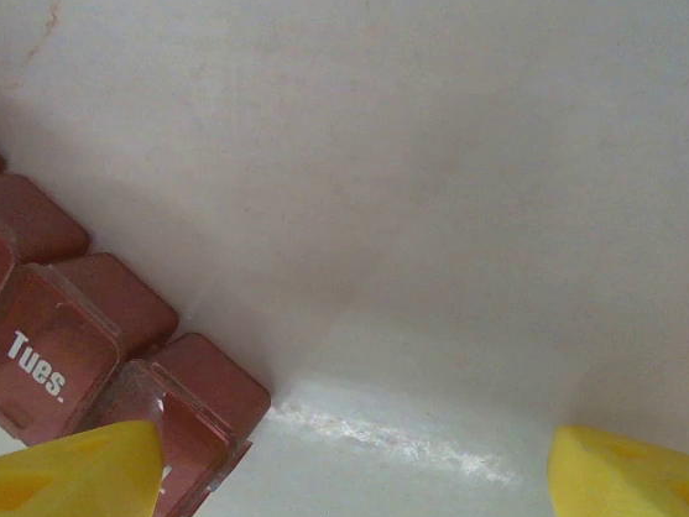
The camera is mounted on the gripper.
Q1. Roughly how far is the surface at <42, 58> from the surface at <447, 512> in the actual scene? No need to be exact.
A1. Around 135 mm, point to point.

Q2. Estimate the distance between the camera and the surface at <125, 72>. No need to be exact.
A2. Estimated at 104 mm.

Q3. Need depth of the surface at <525, 291> from the camera. No need to be exact.
A3. Estimated at 92 mm.

Q4. Tell me how far into the scene the surface at <485, 296> sits, measured from the camera. No need to be exact.
A4. About 94 mm from the camera.

Q5. How far into the scene is the surface at <147, 473>, counting from the camera? No need to be exact.
A5. 88 mm.

Q6. What distance is the surface at <42, 58> from the camera at? No need to be exact.
A6. That's 109 mm.

Q7. Find the distance between the surface at <447, 512> and the camera. No need to be exact.
A7. The camera is 105 mm from the surface at <447, 512>.

